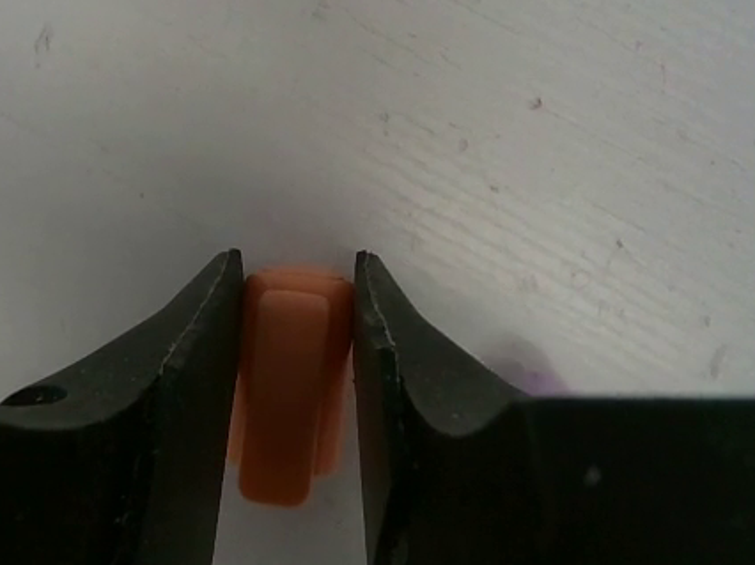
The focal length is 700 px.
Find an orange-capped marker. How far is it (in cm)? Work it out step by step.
Pixel: (286, 431)
Endpoints: (279, 503), (302, 269)
Span in pixels = sqrt((302 - 279)^2 + (503 - 269)^2) = 235 px
Actual span: about 4.4 cm
Depth = focal length * actual span / span in pixels = 700 * 4.4 / 235 = 13.1 cm
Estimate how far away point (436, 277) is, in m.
0.15
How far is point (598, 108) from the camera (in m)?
0.16
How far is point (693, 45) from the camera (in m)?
0.16
